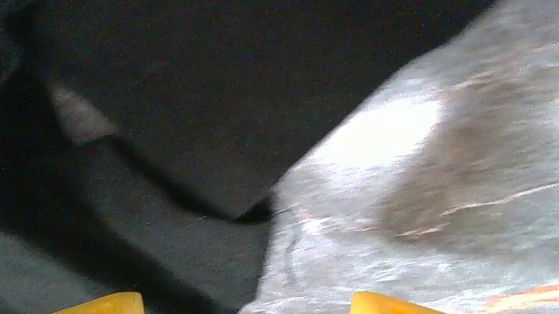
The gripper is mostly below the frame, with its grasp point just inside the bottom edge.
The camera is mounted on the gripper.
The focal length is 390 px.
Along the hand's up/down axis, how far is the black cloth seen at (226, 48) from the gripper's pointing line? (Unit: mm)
up: 58 mm
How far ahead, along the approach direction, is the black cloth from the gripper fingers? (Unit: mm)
about 17 mm
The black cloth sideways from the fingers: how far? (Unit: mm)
left: 4 mm
